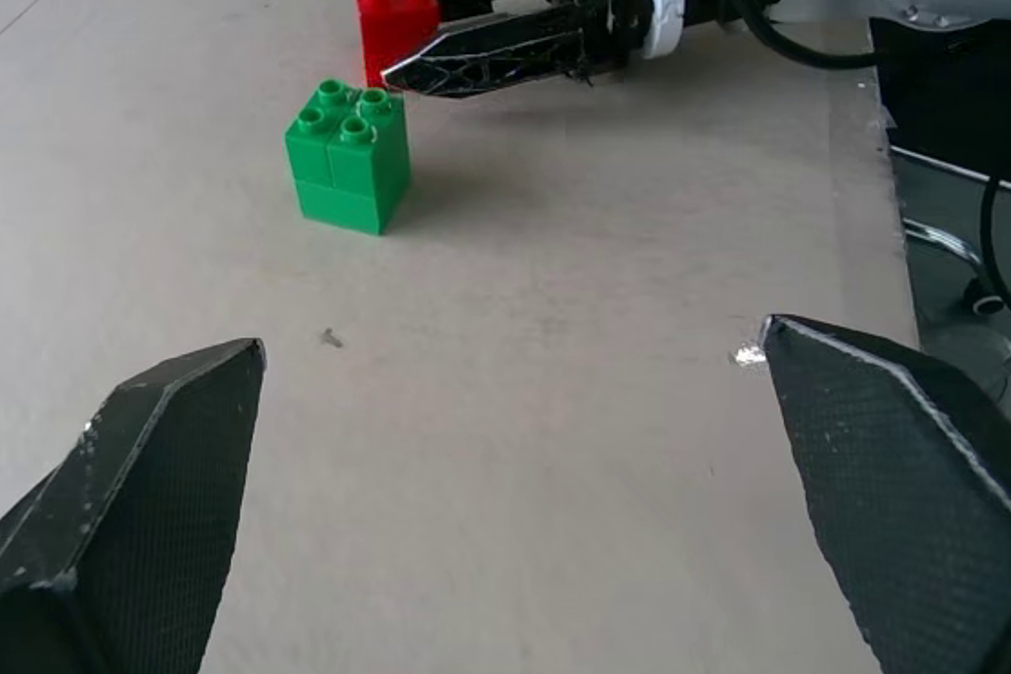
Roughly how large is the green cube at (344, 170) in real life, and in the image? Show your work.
Physical size ~ 4.8 cm
Edges: (333, 225), (361, 89)
Size in the image = sqrt((361 - 333)**2 + (225 - 89)**2) = 139 px
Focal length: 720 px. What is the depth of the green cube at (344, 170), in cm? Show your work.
Distance = focal length * physical size / size in the image = 720 * 4.8 / 139 = 24.9 cm
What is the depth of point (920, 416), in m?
0.068
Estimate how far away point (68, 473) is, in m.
0.065
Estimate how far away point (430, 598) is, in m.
0.179
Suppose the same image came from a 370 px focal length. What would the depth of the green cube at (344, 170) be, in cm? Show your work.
Distance = focal length * physical size / size in the image = 370 * 4.8 / 139 = 12.8 cm
